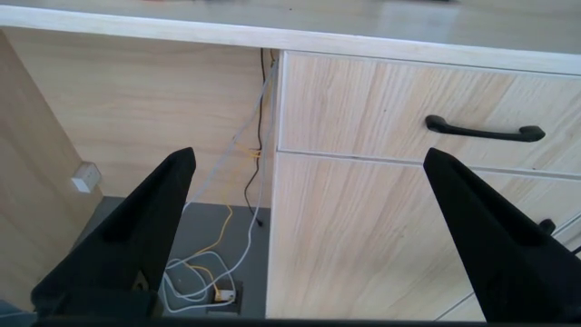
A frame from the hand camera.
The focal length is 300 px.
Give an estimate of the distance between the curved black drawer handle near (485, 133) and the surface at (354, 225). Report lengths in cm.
23.5 centimetres

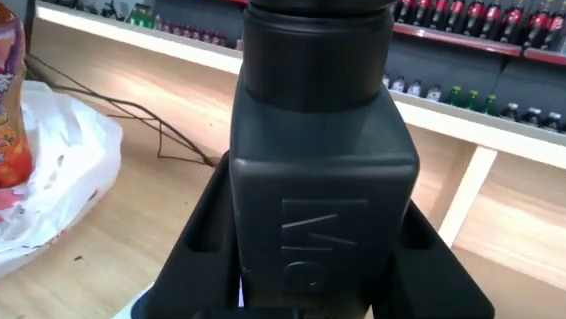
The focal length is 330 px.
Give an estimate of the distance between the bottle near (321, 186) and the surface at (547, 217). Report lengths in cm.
46.2 centimetres

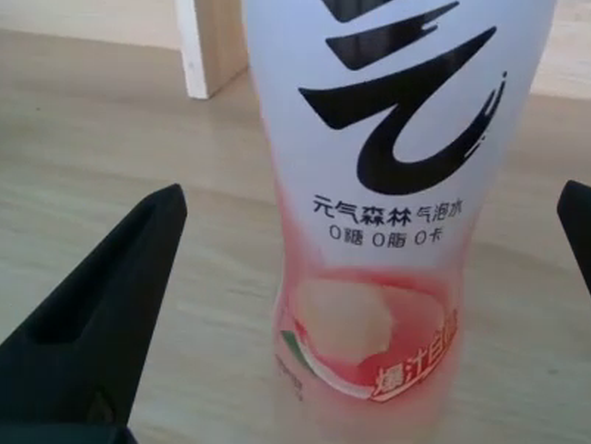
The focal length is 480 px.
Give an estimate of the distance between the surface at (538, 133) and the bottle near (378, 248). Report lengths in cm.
29.9 centimetres

